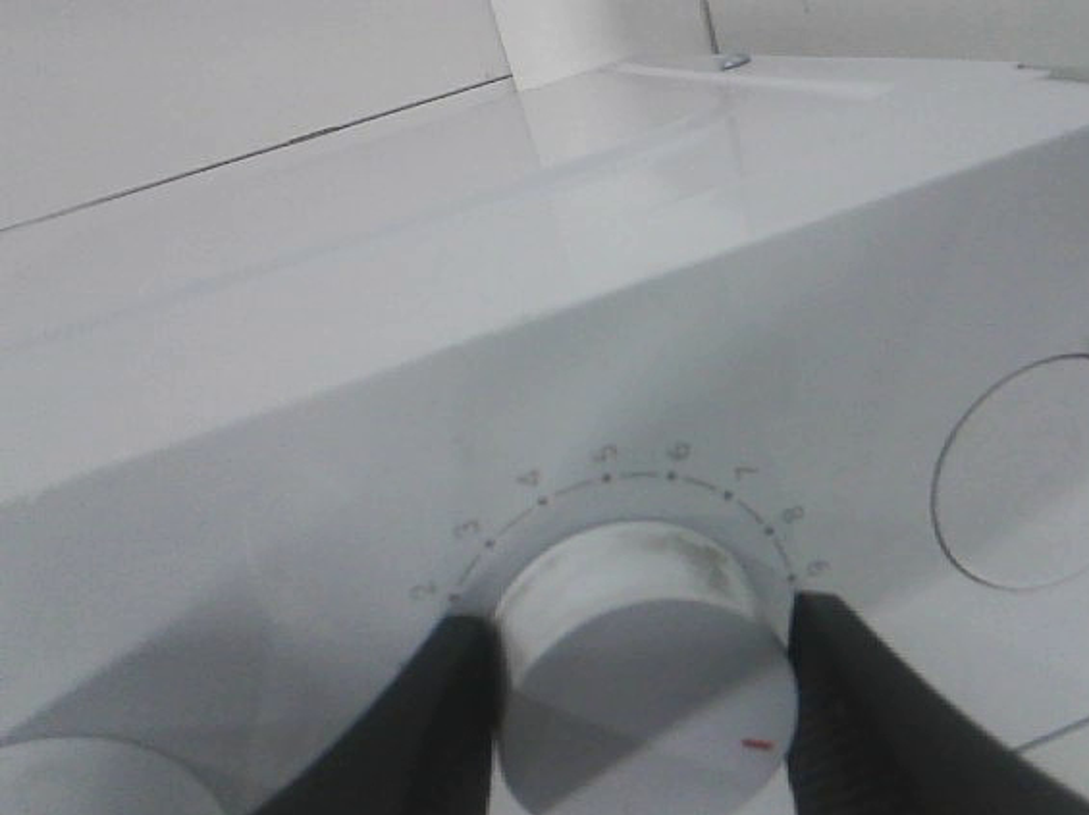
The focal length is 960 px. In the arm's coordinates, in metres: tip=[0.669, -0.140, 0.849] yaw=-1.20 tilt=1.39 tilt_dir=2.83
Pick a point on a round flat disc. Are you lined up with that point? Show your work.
Round flat disc: at (1051, 473)
Where the gripper would land if lowered vertically: (618, 678)
Error right in the image ≈ -0.010 m (as if seen from straight overhead; perspective puts the point's pixel right of the landing spot)
Error up in the image ≈ -0.003 m
Image right, in the arm's axes = (cos(yaw), sin(yaw)) = (cos(-1.20), sin(-1.20)) = (0.362, -0.932)
Image up, in the arm's axes = (-sin(yaw), cos(yaw)) = (0.932, 0.362)
Move = error right · image right + error up · image up = -0.010 · (0.362, -0.932) + (-0.003) · (0.932, 0.362) = (-0.006, 0.008) m
Target = tip + move = (0.669, -0.140) + (-0.006, 0.008) = (0.663, -0.132) m
Distance to move = √((-0.006)² + 0.008²) = 0.010 m
Lined up (within 0.02 m)? 0.010 < 0.02, so yes
